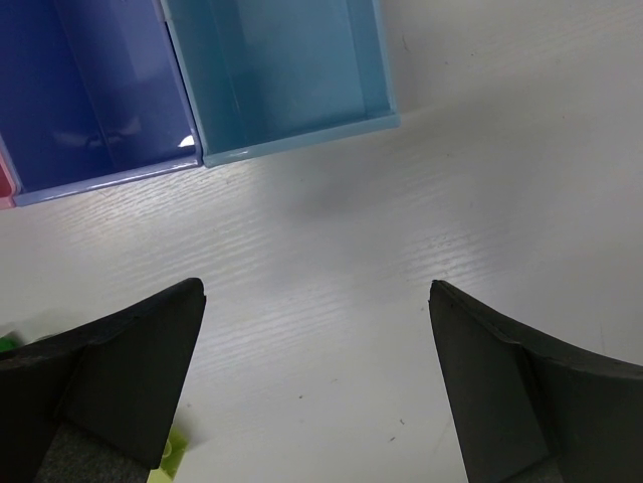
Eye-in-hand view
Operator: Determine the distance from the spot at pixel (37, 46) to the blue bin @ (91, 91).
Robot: 31mm.
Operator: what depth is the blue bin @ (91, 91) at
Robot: 203mm.
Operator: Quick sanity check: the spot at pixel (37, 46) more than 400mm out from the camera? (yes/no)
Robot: No.
